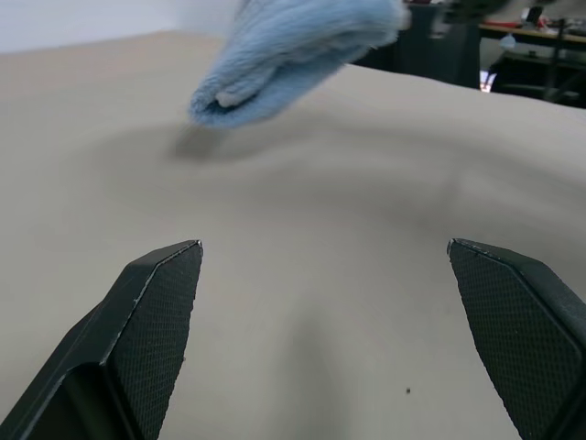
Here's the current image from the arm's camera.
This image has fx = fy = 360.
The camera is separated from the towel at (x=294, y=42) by 22 centimeters.
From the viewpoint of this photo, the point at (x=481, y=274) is 9 centimeters away.
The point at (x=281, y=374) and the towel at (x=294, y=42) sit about 19 centimeters from each other.
